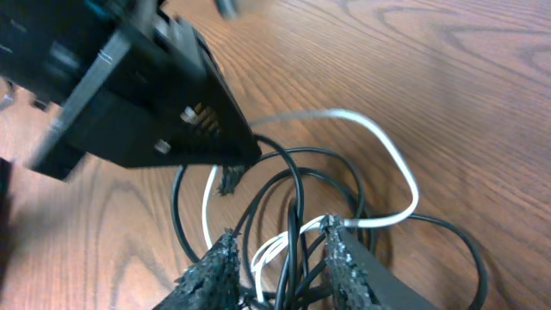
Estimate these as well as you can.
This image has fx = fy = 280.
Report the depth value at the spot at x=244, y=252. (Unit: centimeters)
25.1

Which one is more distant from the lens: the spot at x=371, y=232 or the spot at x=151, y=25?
spot at x=371, y=232

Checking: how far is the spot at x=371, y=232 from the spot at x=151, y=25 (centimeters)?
21.1

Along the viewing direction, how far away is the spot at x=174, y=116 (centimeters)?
10.7

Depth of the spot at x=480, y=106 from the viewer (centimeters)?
27.2

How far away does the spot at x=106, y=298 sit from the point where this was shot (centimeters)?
26.8

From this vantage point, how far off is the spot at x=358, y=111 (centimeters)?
31.7

